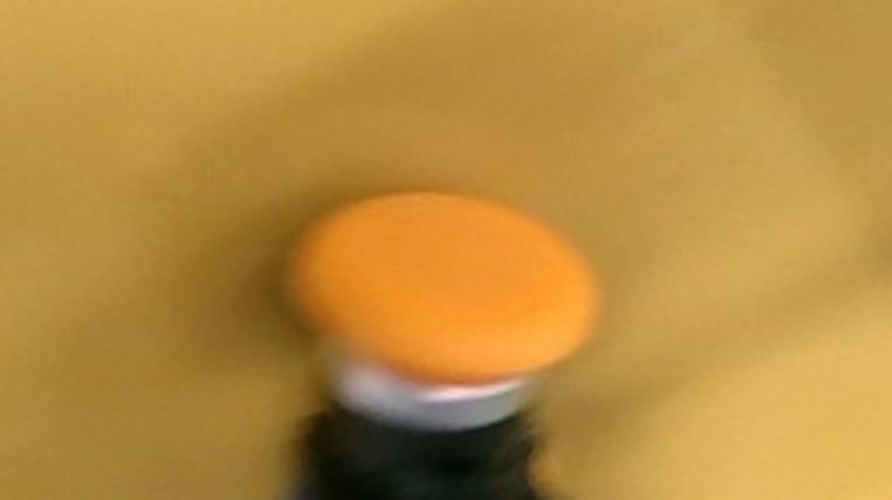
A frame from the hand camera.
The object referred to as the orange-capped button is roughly 4.0 cm long.
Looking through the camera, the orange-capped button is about 17.3 cm away.
